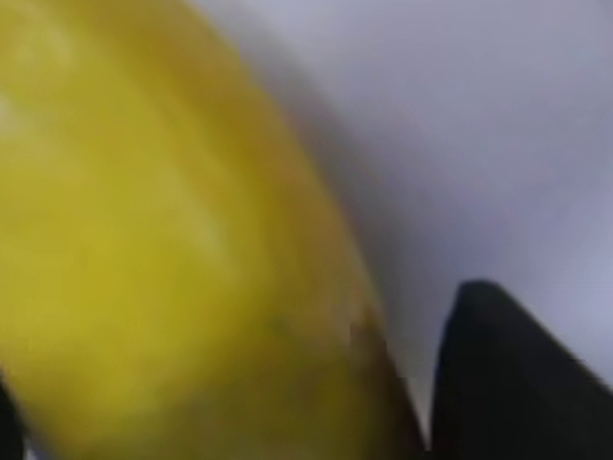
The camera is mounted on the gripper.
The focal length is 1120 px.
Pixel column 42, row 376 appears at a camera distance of 10.0 centimeters.
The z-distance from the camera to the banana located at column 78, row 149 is 9.4 centimeters.
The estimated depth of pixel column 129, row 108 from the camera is 9.5 centimeters.
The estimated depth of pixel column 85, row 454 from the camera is 10.3 centimeters.
